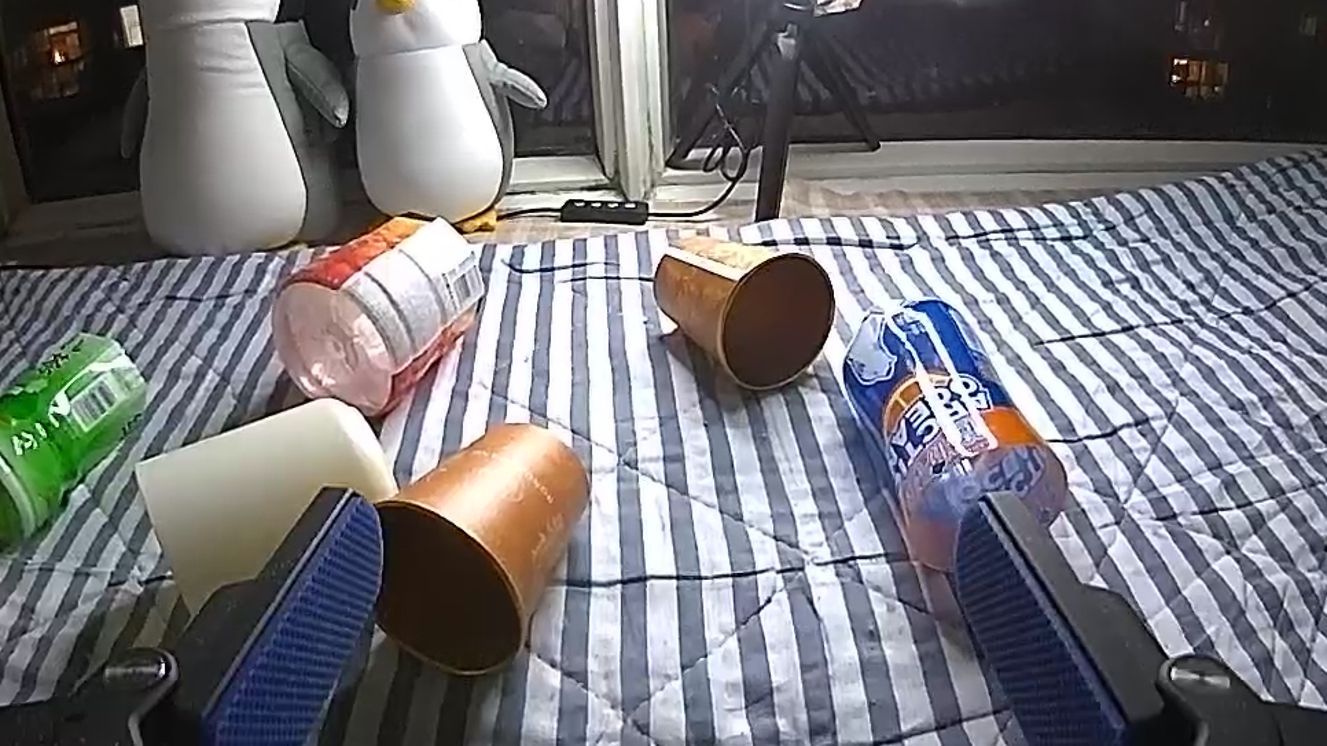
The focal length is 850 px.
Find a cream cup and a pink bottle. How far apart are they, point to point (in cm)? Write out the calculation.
Cream cup: pixel (257, 500), depth ≈ 28.3 cm
Pink bottle: pixel (381, 324), depth ≈ 39.6 cm
Offset in the image plane ≈ 6.1 cm
Depth offset = 39.6 − 28.3 = 11.3 cm
Straight-line distance = √(offset in the image plane² + depth offset²) = √(6.1² + 11.3²) = 12.8 cm
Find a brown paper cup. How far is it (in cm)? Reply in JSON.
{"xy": [486, 544], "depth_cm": 25.8}
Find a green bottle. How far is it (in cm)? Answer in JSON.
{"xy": [44, 434], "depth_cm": 33.5}
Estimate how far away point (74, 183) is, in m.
0.752
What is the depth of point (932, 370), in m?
0.342
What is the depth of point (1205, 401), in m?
0.390
